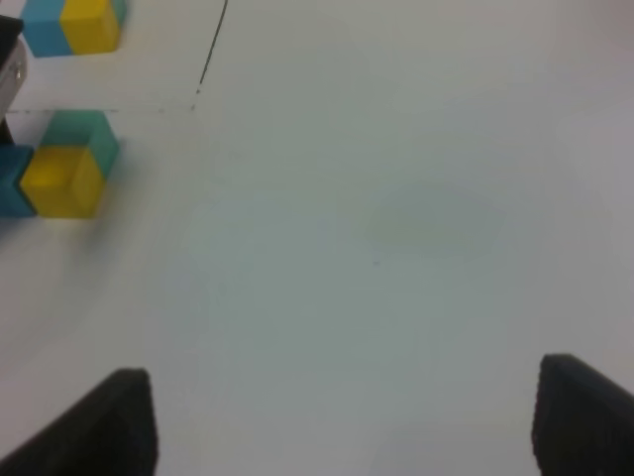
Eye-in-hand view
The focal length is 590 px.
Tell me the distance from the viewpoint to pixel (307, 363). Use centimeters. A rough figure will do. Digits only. 37
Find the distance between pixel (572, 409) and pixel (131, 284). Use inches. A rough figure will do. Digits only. 14
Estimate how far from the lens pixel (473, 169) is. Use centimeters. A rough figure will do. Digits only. 46
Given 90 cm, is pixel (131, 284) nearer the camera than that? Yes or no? yes
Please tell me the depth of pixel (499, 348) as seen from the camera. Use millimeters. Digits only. 367
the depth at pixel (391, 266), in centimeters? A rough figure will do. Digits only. 41
